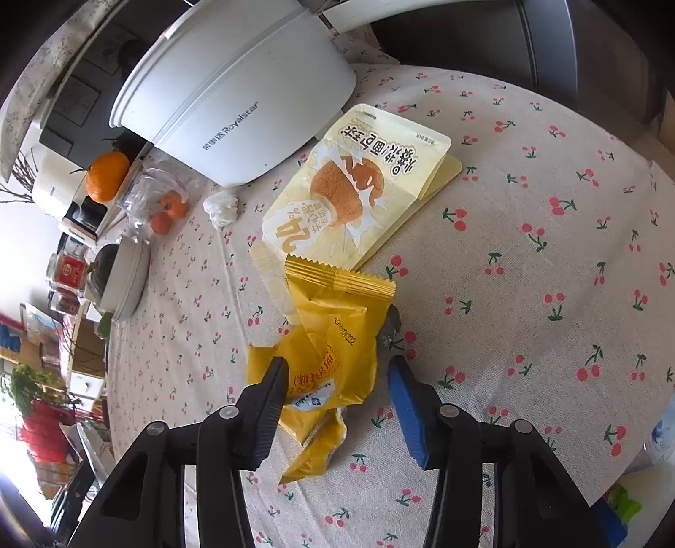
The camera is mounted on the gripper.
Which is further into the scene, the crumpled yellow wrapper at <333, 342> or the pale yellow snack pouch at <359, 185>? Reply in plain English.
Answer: The pale yellow snack pouch is more distant.
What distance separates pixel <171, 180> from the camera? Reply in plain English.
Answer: The camera is 27.2 cm from pixel <171, 180>.
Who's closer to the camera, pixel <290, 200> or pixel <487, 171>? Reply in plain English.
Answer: That's pixel <487, 171>.
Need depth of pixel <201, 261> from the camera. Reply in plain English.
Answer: Estimated at 26.4 cm.
